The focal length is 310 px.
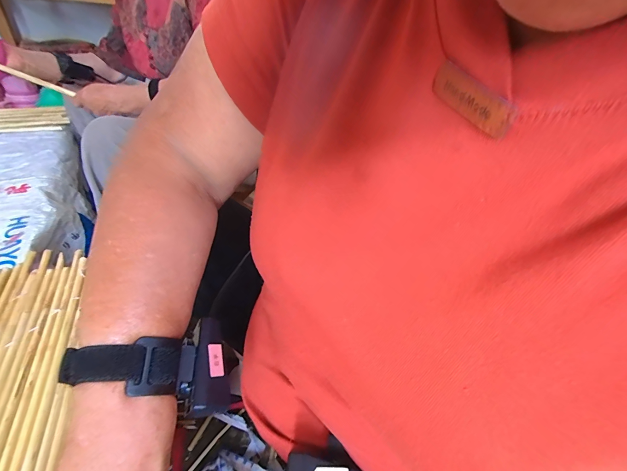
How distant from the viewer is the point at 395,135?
0.151 m

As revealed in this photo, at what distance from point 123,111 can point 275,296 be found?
620 mm

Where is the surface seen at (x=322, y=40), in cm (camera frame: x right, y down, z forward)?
(0.5, -10.8, 16.9)

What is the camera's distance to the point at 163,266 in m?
0.214

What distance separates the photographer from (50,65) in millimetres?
692

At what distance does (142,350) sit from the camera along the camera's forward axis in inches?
7.68

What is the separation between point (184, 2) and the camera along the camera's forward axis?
1.917 feet

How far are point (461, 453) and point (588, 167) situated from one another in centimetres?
11.3

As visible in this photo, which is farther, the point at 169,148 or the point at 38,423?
the point at 38,423

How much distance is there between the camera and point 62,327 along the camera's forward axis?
1.166ft

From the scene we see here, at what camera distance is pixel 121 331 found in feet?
0.634

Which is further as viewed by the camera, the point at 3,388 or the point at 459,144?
the point at 3,388

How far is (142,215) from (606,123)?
243 millimetres

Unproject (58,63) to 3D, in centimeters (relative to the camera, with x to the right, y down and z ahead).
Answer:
(-57.0, -38.5, 68.3)

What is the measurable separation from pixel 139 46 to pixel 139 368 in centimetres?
81.4

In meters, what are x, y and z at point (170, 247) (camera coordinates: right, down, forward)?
(-0.103, 0.009, 0.220)

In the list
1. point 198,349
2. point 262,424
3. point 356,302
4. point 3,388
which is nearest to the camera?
point 356,302

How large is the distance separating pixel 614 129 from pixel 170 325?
0.245 m

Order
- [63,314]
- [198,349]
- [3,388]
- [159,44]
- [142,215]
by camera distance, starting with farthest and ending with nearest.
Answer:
[159,44] > [63,314] > [3,388] > [198,349] > [142,215]

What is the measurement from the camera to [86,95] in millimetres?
613

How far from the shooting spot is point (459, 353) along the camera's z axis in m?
0.123

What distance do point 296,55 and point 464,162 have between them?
0.116 meters
